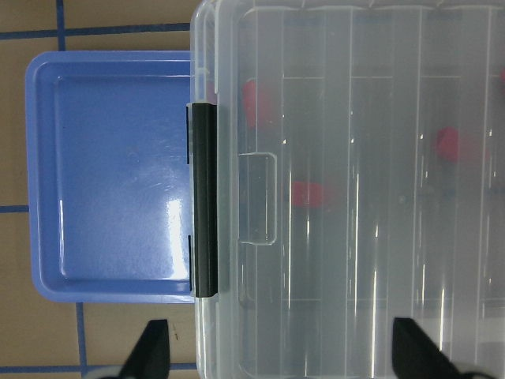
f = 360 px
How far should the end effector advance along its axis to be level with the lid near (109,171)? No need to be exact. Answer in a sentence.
The forward distance from the fingertips along the gripper's axis to the lid near (109,171) is 36 cm.
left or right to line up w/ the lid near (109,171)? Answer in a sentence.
The side of the gripper that the lid near (109,171) is on is the left.
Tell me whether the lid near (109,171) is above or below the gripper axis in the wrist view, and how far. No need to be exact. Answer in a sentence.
On the wrist cam picture, the lid near (109,171) is away from where the fingers aim, vertically, by 5 cm up.
